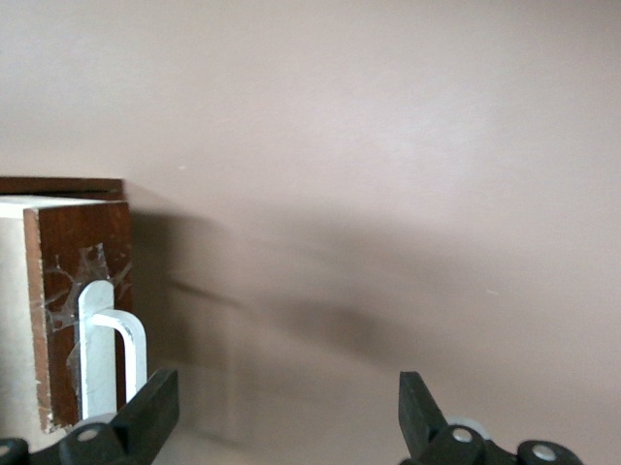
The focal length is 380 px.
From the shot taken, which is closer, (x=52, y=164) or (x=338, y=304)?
(x=338, y=304)

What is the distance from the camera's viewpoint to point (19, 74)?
0.409 meters

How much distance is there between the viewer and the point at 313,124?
0.362m

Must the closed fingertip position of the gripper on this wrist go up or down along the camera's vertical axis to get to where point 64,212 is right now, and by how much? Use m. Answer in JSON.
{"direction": "up", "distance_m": 0.070}

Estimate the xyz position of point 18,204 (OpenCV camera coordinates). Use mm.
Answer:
(-200, -22, 254)

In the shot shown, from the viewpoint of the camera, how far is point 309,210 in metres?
0.378

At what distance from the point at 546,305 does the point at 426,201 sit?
0.150 metres

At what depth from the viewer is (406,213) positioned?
0.361 m

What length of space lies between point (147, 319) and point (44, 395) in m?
0.194

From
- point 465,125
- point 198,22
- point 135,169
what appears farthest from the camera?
point 135,169

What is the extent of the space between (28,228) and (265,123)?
21.6cm

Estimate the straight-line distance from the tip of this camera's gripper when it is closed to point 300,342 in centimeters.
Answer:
25.2

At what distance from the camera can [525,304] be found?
356 mm

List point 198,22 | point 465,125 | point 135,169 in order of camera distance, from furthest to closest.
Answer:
point 135,169 > point 198,22 > point 465,125

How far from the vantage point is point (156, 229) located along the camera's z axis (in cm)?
41.6

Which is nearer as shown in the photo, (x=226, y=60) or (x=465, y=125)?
(x=465, y=125)

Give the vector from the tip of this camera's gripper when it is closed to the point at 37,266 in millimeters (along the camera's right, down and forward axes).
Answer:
(-164, -34, 75)

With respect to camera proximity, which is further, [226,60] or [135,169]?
[135,169]

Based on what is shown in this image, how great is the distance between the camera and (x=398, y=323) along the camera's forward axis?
1.258 ft

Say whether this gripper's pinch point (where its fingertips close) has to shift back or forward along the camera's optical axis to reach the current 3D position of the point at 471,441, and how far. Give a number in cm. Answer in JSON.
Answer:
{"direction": "back", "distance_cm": 6.4}

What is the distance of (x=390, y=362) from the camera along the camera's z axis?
39.3cm

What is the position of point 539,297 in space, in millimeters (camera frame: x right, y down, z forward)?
(213, 57, 353)

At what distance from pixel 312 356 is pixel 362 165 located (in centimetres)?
20.9

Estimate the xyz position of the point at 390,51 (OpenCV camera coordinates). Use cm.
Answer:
(7.0, -16.8, 33.8)

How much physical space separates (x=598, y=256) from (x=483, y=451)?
0.322 meters

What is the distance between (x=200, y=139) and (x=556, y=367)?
419 mm

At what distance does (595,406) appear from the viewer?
36.2 cm
